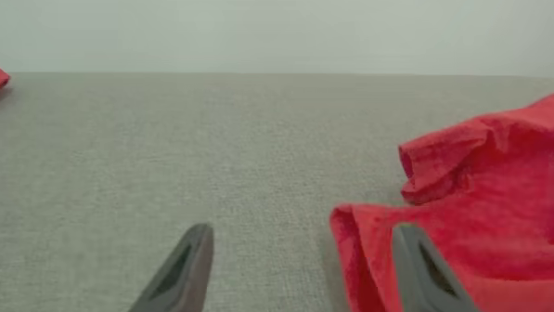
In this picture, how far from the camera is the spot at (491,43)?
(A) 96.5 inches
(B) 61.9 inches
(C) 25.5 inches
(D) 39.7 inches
(C) 25.5 inches
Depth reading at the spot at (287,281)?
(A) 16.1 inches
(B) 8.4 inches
(B) 8.4 inches
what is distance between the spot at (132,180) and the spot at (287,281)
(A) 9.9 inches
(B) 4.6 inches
(B) 4.6 inches
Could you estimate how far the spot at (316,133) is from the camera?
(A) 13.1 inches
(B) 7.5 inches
(A) 13.1 inches
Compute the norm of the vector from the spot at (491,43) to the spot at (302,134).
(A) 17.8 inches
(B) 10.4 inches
(A) 17.8 inches
